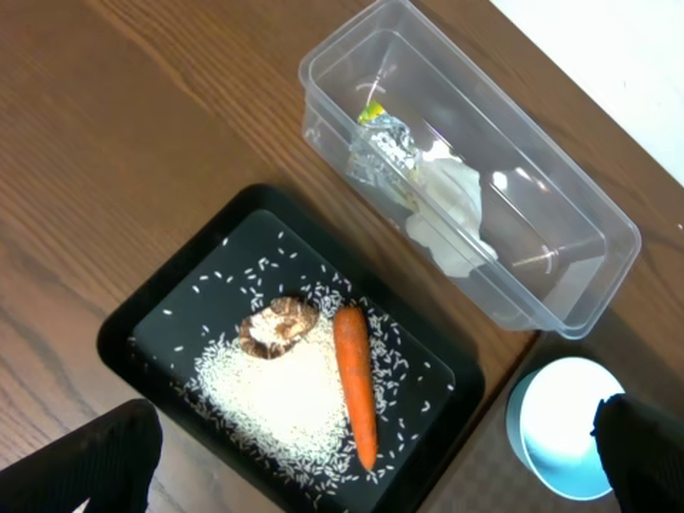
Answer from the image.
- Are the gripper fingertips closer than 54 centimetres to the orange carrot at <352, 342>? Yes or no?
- yes
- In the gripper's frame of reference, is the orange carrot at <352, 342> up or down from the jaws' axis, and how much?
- 16.3 centimetres down
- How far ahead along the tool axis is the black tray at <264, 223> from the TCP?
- 31.8 centimetres
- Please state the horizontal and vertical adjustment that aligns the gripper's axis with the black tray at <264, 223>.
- 10.4 centimetres left; 8.4 centimetres down
